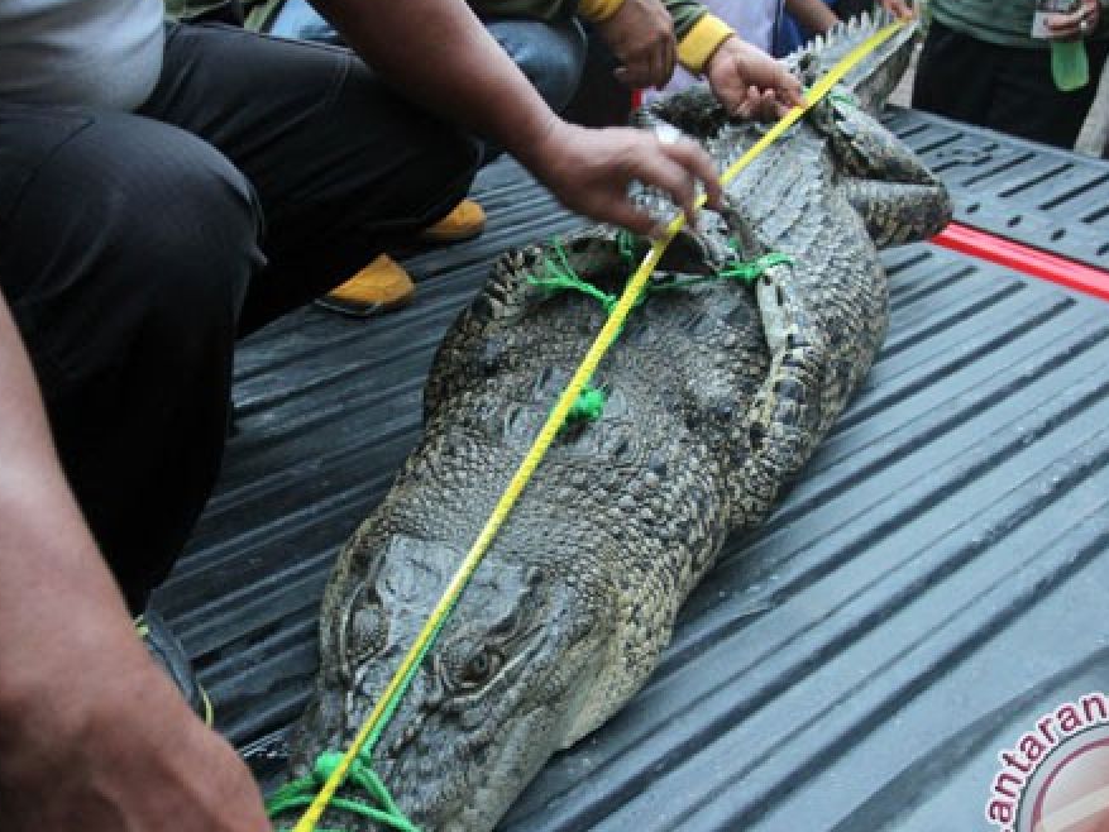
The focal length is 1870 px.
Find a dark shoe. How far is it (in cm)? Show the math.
Position in the image: (173, 661)
Edges: (143, 615), (211, 725)
Size in the image = √((211 − 143)² + (725 − 615)²) = 129 px
True size ≈ 12.5 cm
Distance from the camera = focal length × true size ÷ size in the image = 1870 × 12.5 ÷ 129 = 181.2 cm
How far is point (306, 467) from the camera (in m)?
2.226
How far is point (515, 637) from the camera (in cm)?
178.8
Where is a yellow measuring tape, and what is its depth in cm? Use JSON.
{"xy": [541, 445], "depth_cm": 185.0}
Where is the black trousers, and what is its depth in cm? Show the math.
Position in the image: (185, 252)
Edges: (57, 443), (330, 47)
Size in the image = √((330 − 57)² + (443 − 47)²) = 481 px
True size ≈ 43.0 cm
Distance from the camera = focal length × true size ÷ size in the image = 1870 × 43.0 ÷ 481 = 167.2 cm
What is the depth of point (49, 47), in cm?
169.7
